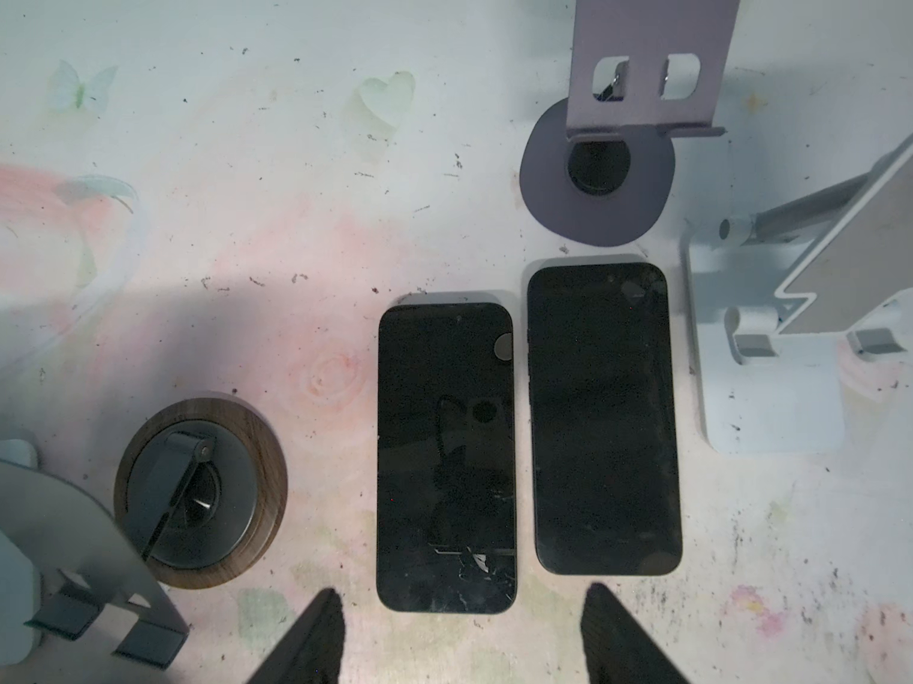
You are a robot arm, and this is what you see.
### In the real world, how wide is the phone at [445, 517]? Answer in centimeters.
About 7.2 cm

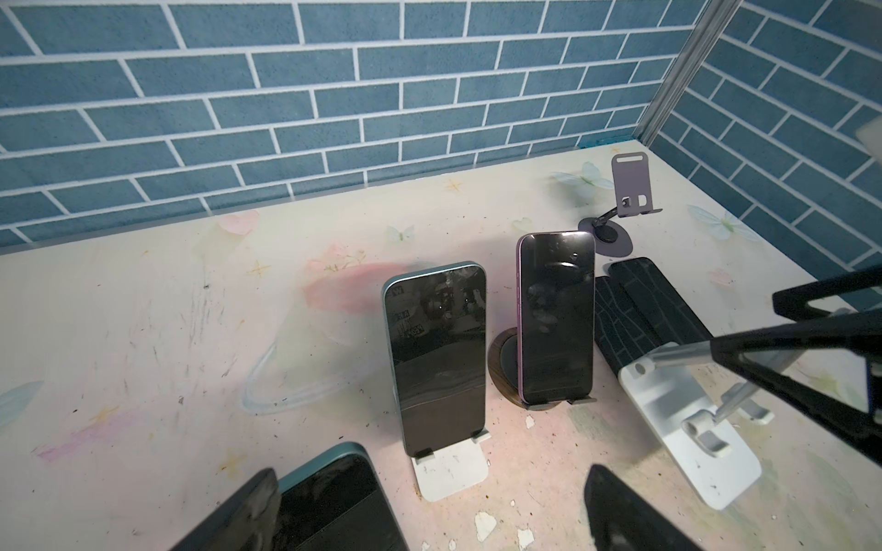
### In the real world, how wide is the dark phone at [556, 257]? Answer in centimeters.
About 7.1 cm

